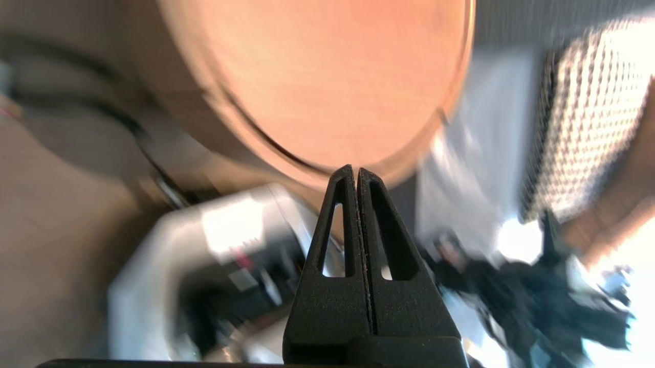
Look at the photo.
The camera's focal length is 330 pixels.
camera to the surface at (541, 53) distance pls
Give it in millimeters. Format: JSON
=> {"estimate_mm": 607}
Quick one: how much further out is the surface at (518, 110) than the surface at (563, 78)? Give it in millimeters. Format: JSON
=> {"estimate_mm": 101}
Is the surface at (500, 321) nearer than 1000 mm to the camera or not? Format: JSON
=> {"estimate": true}
